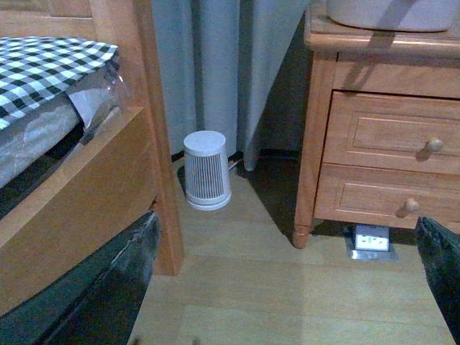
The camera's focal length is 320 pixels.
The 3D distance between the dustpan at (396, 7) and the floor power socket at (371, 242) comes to 49.0 centimetres.
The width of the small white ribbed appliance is 11.6 centimetres.
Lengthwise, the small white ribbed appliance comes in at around 21.2 centimetres.
